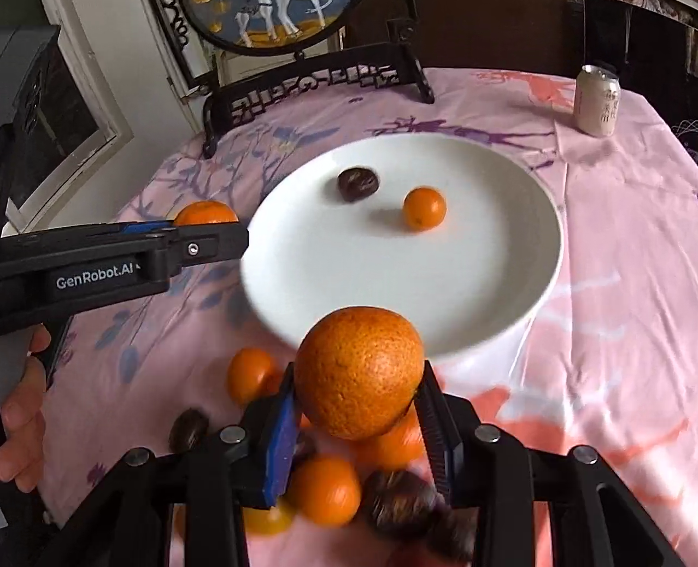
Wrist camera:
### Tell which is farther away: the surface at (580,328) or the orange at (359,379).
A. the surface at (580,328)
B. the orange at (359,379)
A. the surface at (580,328)

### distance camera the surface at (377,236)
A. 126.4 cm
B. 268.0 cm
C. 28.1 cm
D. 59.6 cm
C. 28.1 cm

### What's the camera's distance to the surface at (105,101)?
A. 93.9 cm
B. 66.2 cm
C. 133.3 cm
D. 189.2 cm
A. 93.9 cm

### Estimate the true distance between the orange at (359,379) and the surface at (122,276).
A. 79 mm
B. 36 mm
A. 79 mm

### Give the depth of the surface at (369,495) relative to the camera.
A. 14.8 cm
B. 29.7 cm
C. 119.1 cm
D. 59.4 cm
A. 14.8 cm

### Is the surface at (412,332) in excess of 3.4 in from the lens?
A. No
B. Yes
B. Yes

